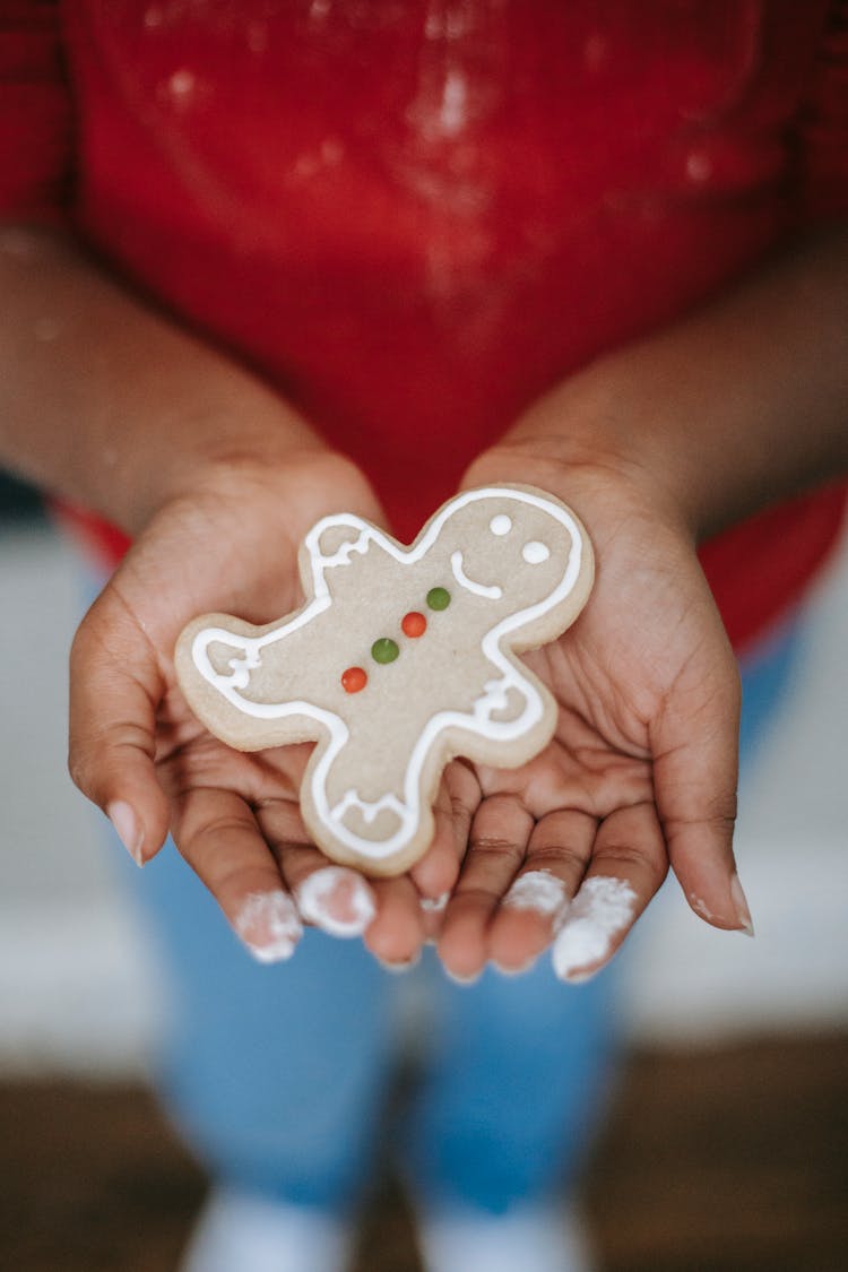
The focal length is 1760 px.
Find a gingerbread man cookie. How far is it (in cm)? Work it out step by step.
Location: (397, 662)
Edge pixels: (241, 750), (576, 525)
Span in pixels = sqrt((576 - 241)^2 + (750 - 525)^2) = 404 px
True span ≈ 9.5 cm
Distance from the camera = focal length * true span / span in pixels = 1760 * 9.5 / 404 = 41.4 cm
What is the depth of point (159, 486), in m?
0.431
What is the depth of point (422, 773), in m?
0.400
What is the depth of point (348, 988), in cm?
54.0
